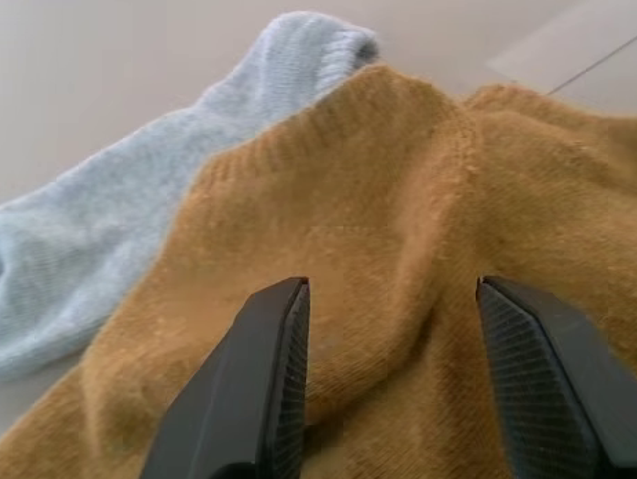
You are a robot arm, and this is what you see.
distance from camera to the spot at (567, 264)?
Around 11.4 cm
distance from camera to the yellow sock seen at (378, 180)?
Around 14.1 cm
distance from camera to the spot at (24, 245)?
Around 19.5 cm
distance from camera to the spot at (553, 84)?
Around 16.6 cm
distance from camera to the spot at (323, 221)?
Around 14.3 cm
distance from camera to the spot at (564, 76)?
Around 16.8 cm
